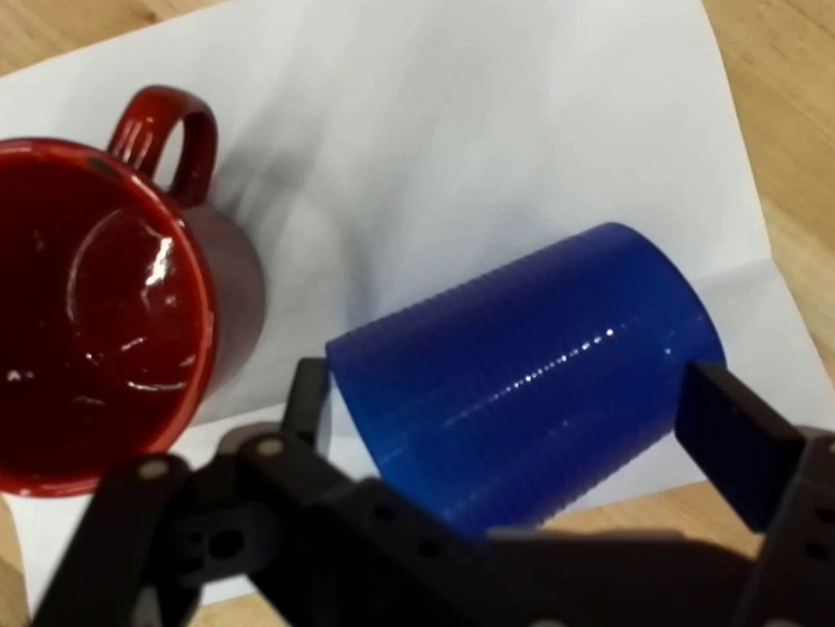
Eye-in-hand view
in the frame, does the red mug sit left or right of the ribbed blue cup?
left
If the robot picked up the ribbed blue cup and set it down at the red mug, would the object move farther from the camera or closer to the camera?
farther
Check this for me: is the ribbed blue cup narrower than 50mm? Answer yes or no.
no
